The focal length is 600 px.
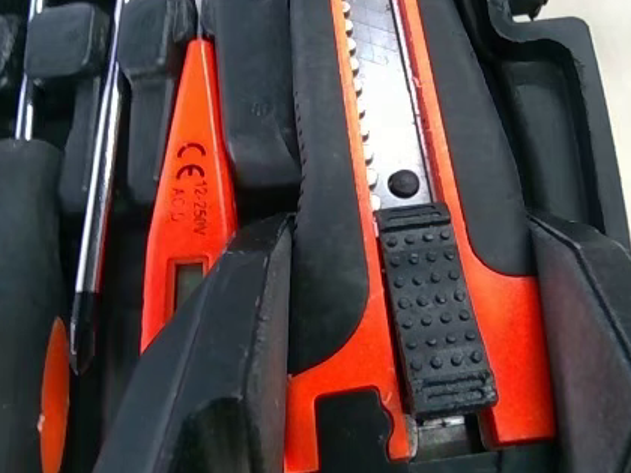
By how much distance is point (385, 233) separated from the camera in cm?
10.5

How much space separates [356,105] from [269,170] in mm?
21

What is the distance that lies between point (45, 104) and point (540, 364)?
0.12 meters

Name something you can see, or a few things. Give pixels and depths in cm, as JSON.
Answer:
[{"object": "orange-and-black utility knife", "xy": [386, 138], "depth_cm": 11.5}, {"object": "slim orange tester screwdriver", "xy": [187, 201], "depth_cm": 11.7}]

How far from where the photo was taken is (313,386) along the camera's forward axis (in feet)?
0.31

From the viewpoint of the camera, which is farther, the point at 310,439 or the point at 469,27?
the point at 469,27

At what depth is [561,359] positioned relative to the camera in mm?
86

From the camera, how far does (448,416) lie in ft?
0.30

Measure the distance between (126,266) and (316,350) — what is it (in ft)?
0.17

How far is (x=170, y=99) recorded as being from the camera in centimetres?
13.0

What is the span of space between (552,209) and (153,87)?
0.09 meters

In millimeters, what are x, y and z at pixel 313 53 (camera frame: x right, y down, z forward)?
(0, -38, 121)

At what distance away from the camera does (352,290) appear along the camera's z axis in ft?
0.33

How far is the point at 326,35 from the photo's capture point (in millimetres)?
122

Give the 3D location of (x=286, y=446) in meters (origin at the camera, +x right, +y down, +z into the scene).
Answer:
(-0.004, 0.031, 0.091)

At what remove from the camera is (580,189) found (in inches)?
3.85

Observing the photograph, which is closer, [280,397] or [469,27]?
[280,397]
